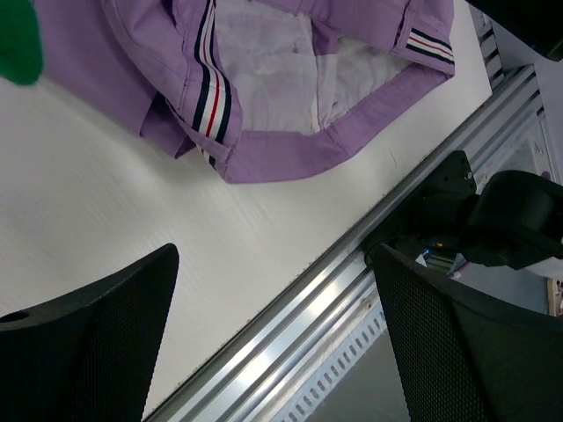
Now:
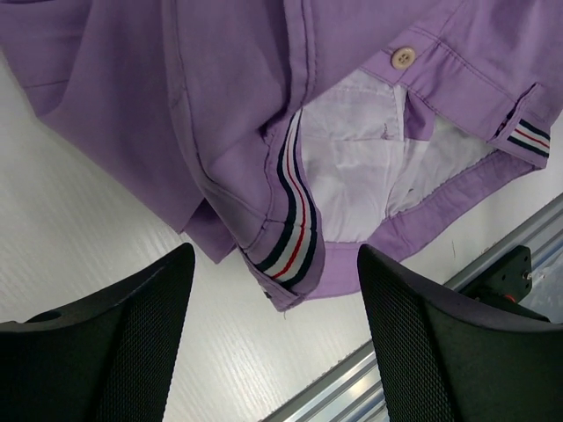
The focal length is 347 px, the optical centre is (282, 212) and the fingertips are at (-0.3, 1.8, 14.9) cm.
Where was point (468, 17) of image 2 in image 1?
out of view
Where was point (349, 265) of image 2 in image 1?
[283, 151]
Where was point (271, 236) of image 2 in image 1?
[193, 91]
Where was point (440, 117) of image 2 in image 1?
[344, 36]
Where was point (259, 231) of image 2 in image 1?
[183, 88]
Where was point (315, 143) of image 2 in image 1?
[234, 55]
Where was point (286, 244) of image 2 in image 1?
[206, 98]
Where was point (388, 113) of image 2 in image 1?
[296, 34]
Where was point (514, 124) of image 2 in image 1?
[407, 32]
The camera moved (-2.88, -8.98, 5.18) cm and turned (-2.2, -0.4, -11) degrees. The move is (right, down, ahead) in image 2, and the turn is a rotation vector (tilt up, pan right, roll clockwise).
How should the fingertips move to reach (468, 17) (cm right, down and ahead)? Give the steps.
Same point in image 1: out of view, so can't triangulate
Depth by eye ≈ 20.9 cm
Right of the camera ≈ 11.4 cm
Down from the camera ≈ -12.0 cm
Offset = (right, down, depth) − fingertips = (11.4, -12.0, 20.9) − (-0.3, 1.8, 14.9) = (11.7, -13.8, 6.0) cm
Is that point where the fingertips would close? no
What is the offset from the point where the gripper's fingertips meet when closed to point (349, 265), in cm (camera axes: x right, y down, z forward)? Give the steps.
Same point in image 1: (283, 151)
Lens distortion: small
Without the rotation = (283, 151) rotated by (2.2, 0.4, 11) degrees = (298, 139)
Parallax in y = 139 − 265 = -126 px
Pixels from centre = 139 − 212 = -73 px
Depth = (focal length × move down − pixels from centre × move ahead) / parallax = (347 × (-8.98) − (-73) × 5.18) / (-126) = (-3116.06 − (-378.14)) / (-126) = -2737.92 / (-126) = 21.7 cm
Right of the camera = (x − centre x) × depth / focal length = (349 − 282) × 21.7 / 347 = 4.2 cm
Down from the camera = (y − centre y) × depth / focal length = (265 − 212) × 21.7 / 347 = 3.3 cm
Offset = (right, down, depth) − fingertips = (4.2, 3.3, 21.7) − (-0.3, 1.8, 14.9) = (4.5, 1.5, 6.8) cm
Is that point where the fingertips would close? no
